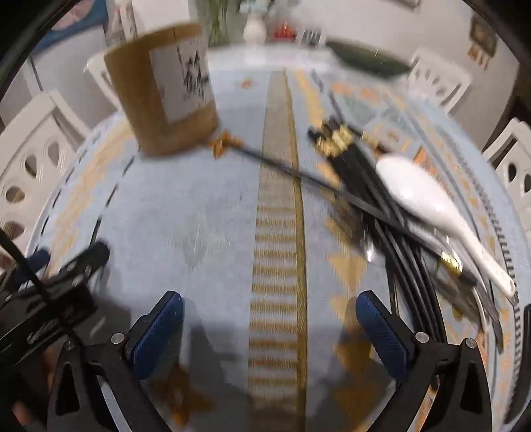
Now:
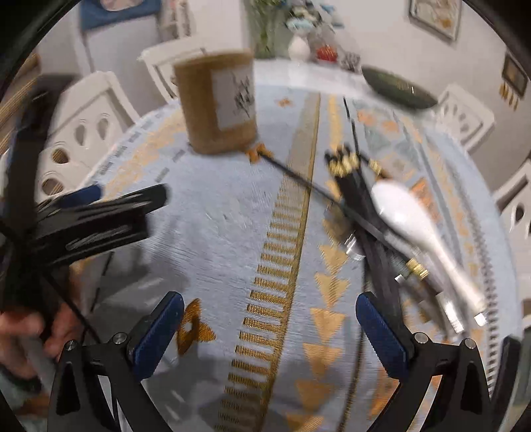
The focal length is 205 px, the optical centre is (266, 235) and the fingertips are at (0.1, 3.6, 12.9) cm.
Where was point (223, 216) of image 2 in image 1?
[190, 238]
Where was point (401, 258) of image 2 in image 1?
[428, 251]
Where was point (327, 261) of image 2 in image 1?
[342, 276]
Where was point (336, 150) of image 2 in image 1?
[322, 125]
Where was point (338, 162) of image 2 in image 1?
[327, 138]
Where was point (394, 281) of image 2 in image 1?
[426, 285]
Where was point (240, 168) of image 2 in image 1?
[203, 167]
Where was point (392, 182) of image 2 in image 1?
[394, 155]
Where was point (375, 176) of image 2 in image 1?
[373, 151]
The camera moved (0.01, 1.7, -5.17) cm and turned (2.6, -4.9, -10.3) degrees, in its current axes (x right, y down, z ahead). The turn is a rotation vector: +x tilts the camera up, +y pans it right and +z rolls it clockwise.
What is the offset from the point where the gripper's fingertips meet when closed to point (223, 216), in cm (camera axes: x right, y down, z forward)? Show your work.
In image 1: (190, 238)
Lens distortion: small
Without the rotation = (190, 238) rotated by (-2.6, 4.9, 10.3) degrees = (209, 235)
Shift in y = 235 − 216 = 19 px
Pixels from centre = 235 − 235 = 0 px
Depth = (focal length × move down − pixels from centre × move ahead) / shift = (205 × 1.7 − 0 × (-5.17)) / 19 = (348.5 − 0) / 19 = 348.5 / 19 = 18.3 cm
Right of the camera = (x − centre x) × depth / focal length = (223 − 266) × 18.3 / 205 = -3.8 cm
Down from the camera = (y − centre y) × depth / focal length = (216 − 235) × 18.3 / 205 = -1.7 cm
From the fingertips = (right, down, depth) − fingertips = (-3.8, -1.7, 18.3) − (0.1, 3.6, 12.9) = (-3.9, -5.3, 5.4) cm
Between the fingers? no
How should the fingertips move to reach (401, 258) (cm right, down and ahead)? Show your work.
In image 1: (428, 251)
Lens distortion: too large to triangulate
Depth by eye ≈ 14.3 cm
Right of the camera ≈ 11.2 cm
Down from the camera ≈ 1.9 cm
From the fingertips = (right, down, depth) − fingertips = (11.2, 1.9, 14.3) − (0.1, 3.6, 12.9) = (11.1, -1.7, 1.4) cm
Between the fingers? no
